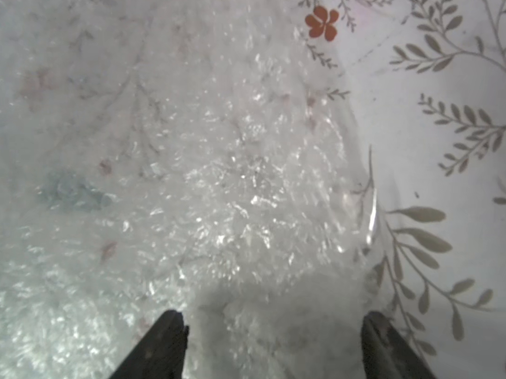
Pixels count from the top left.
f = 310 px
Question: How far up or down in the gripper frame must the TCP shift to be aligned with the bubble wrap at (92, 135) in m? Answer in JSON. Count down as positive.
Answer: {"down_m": -0.036}

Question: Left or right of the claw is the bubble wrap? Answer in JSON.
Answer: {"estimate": "left"}

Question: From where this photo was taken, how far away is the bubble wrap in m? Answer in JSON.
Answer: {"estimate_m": 0.130}

